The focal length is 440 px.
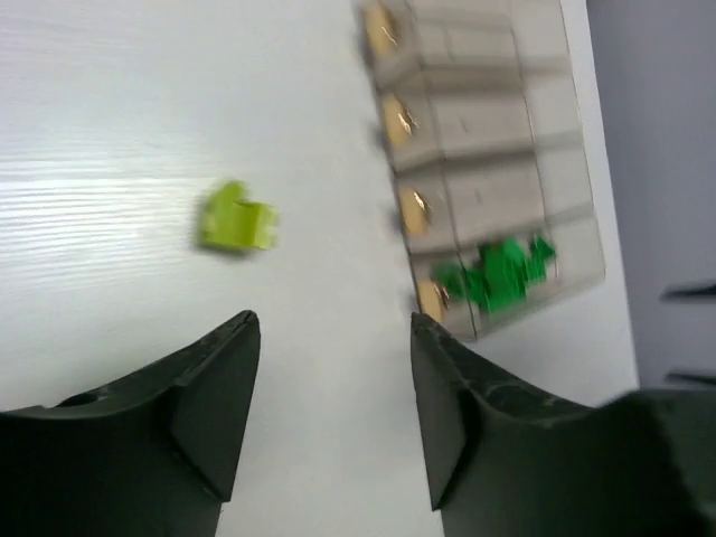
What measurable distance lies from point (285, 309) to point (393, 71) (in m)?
0.222

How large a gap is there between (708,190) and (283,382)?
0.604 metres

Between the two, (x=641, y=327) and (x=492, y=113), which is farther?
(x=641, y=327)

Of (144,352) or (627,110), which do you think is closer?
(144,352)

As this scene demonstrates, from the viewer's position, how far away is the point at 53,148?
27.7cm

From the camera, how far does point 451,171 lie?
455 mm

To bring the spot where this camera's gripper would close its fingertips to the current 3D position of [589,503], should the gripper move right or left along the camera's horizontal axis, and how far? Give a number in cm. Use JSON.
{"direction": "right", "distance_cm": 3.0}

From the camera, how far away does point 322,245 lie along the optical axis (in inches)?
14.76

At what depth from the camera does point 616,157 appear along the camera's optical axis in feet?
2.144

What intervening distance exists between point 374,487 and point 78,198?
332 millimetres

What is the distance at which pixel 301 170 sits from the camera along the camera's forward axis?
36.7cm

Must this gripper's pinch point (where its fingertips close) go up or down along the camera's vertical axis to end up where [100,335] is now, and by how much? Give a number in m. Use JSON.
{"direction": "down", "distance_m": 0.024}

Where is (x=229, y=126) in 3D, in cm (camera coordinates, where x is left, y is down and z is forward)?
(9.2, -11.2, 33.7)

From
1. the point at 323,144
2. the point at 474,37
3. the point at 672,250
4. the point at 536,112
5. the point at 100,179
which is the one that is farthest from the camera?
the point at 672,250

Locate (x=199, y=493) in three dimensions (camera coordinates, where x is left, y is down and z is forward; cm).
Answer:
(3.2, 4.7, 9.2)

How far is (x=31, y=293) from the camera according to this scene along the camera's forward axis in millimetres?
269

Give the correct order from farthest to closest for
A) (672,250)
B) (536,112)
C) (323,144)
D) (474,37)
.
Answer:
(672,250) → (536,112) → (474,37) → (323,144)

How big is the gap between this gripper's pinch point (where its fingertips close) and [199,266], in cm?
20.3

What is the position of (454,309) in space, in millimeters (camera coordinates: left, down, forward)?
(-91, 32, 381)

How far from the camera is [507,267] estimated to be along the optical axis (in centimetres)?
44.0

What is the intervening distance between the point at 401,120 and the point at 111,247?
244 mm

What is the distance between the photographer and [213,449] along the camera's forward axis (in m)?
0.101

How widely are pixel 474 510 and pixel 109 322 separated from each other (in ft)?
0.924

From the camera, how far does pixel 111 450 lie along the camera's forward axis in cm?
5.8

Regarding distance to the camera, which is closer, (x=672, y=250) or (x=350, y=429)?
(x=350, y=429)

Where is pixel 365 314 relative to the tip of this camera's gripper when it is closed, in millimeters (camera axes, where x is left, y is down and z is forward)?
(-19, 21, 246)

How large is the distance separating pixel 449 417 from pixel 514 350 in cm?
44.3
